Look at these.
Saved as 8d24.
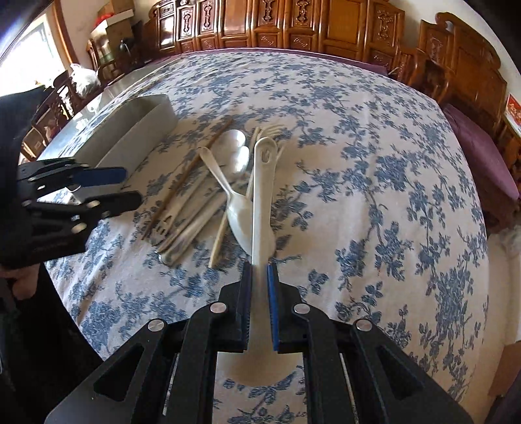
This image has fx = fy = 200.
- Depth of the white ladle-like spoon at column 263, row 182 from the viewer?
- The depth is 4.8 inches.
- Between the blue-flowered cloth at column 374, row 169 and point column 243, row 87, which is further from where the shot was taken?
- Point column 243, row 87, I'd say.
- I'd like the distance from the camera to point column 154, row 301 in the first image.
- I'd estimate 6.1 inches.
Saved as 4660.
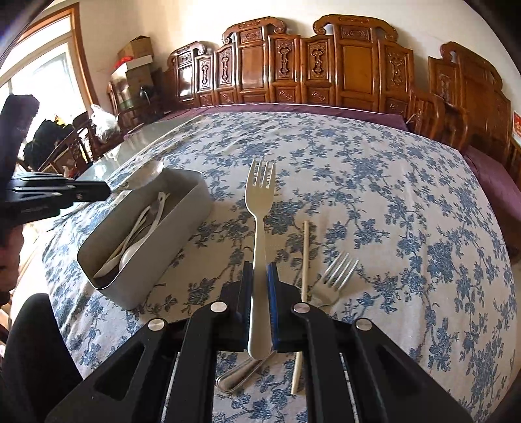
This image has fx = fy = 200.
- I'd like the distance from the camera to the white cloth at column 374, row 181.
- 11.3 inches from the camera.
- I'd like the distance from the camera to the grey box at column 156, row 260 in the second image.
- Estimated at 8.2 inches.
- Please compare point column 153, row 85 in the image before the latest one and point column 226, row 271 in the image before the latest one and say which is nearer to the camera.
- It looks like point column 226, row 271 in the image before the latest one is nearer.
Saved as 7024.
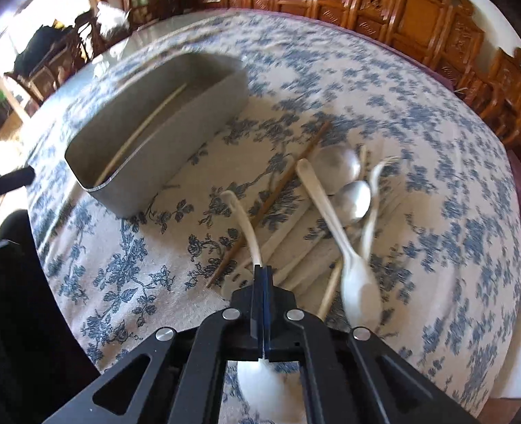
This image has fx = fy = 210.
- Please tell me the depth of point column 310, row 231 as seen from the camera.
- The depth is 6.5 inches.
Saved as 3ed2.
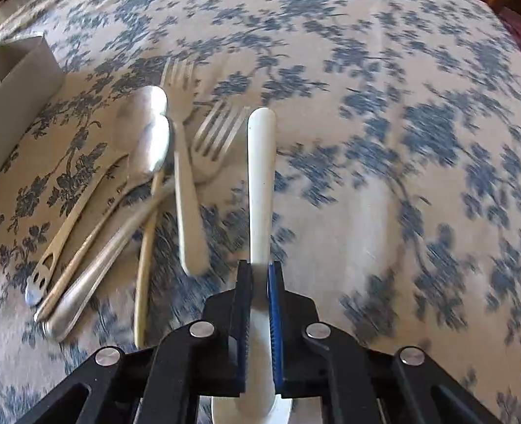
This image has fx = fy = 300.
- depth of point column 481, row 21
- I'd estimate 12.0 inches.
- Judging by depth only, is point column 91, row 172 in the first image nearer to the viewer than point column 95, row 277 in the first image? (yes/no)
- yes
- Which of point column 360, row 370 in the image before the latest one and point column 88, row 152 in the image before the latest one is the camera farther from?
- Point column 88, row 152 in the image before the latest one is farther.
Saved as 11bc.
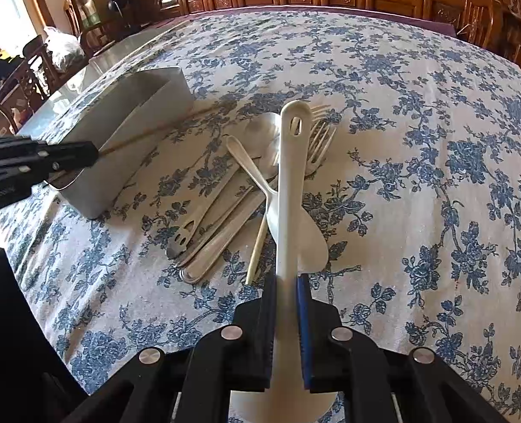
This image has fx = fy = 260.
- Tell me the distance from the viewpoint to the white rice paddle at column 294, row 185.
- That's 4.8 inches.
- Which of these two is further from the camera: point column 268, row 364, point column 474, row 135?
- Point column 474, row 135 sits farther back.
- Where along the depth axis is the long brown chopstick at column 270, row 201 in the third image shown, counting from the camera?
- Close to 6.9 inches.
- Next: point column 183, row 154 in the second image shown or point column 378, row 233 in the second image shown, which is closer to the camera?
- Point column 378, row 233 in the second image shown.
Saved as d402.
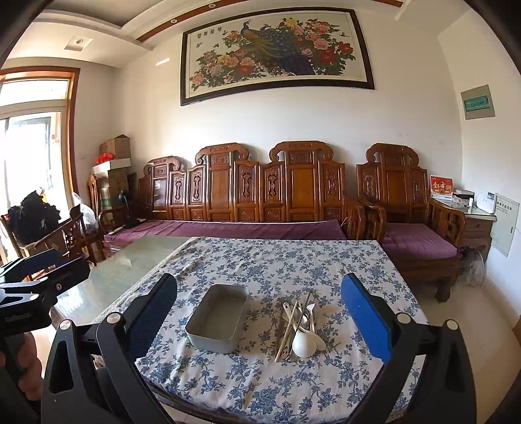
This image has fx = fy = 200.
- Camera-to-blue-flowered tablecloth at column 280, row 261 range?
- About 31.6 inches.
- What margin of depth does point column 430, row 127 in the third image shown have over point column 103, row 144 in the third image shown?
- About 1.4 inches.
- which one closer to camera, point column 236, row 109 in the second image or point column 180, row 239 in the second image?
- Point column 180, row 239 in the second image is nearer the lens.
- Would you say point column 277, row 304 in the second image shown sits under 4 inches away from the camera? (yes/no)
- yes
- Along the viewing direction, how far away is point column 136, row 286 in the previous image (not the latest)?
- Its depth is about 7.6 inches.
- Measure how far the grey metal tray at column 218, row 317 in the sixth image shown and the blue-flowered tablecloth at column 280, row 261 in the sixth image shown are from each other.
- They're about 14.5 inches apart.
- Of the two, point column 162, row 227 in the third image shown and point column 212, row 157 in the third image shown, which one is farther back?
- It would be point column 212, row 157 in the third image shown.
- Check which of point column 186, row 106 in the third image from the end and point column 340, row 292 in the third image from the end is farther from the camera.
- Point column 186, row 106 in the third image from the end lies farther out.
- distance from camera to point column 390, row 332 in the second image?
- Close to 5.4 inches.
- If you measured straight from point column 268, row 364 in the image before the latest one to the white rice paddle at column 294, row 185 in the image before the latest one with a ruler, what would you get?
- Approximately 3.1 inches.
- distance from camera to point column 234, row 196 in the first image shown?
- About 7.2 inches from the camera.
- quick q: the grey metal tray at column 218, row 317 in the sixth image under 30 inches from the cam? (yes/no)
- yes
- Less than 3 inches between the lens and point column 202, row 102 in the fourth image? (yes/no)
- no
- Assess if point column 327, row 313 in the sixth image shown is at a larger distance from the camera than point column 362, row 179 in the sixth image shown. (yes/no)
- no
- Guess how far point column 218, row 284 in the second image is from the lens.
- Estimated at 8.1 inches.
